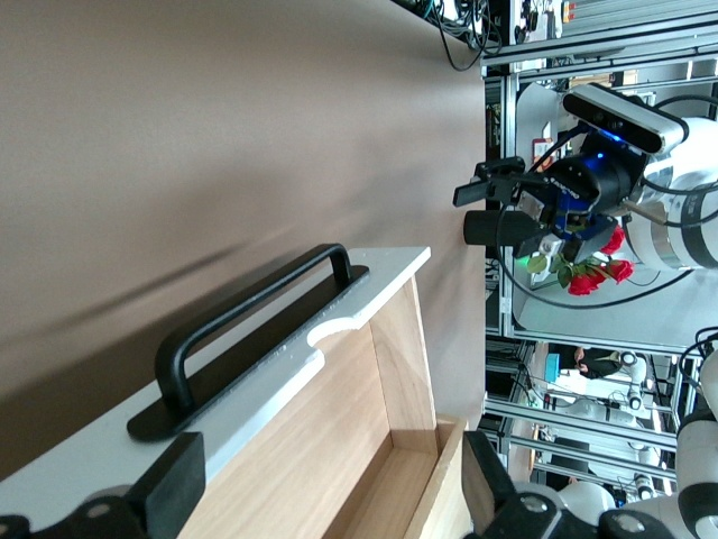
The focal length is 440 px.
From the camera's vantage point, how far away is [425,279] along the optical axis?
0.940 meters

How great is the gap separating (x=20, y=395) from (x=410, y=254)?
0.298 meters

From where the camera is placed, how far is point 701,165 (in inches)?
18.90

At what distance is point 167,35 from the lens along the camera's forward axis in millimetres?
343

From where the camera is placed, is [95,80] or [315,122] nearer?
[95,80]

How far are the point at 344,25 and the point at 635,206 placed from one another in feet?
1.401

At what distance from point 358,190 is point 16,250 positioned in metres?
0.445

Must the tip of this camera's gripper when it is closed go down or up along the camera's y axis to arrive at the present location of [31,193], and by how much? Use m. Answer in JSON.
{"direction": "up", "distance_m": 0.112}

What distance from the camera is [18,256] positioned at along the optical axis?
0.264 m

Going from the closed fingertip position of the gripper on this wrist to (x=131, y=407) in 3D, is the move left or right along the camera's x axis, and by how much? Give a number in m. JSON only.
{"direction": "left", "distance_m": 0.108}

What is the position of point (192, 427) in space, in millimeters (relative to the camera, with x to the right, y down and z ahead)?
(-77, 69, 197)

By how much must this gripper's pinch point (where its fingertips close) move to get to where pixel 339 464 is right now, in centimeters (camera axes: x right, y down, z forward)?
(-1.1, 11.0, 22.9)

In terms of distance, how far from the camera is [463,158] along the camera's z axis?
114.4cm

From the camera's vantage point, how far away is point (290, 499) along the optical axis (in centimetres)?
33.0

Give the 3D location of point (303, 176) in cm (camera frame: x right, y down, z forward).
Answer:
(-7.1, -11.6, 51.9)

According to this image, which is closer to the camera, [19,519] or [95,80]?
[19,519]

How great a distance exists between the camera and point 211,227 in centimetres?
39.8

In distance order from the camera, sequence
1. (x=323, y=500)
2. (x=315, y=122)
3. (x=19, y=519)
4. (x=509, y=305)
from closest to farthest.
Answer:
(x=19, y=519) < (x=323, y=500) < (x=315, y=122) < (x=509, y=305)

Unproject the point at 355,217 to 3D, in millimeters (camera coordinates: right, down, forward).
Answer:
(-11, -84, 641)

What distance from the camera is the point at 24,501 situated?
0.172m

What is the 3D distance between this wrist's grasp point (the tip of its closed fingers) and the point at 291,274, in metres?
0.140

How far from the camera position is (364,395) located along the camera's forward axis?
0.433 meters

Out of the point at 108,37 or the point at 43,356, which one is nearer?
the point at 43,356

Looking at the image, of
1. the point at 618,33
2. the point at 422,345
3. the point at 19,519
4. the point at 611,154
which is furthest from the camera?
the point at 618,33

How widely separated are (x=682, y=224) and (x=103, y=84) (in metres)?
0.595

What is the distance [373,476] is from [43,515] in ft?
1.093

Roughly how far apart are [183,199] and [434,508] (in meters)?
0.335
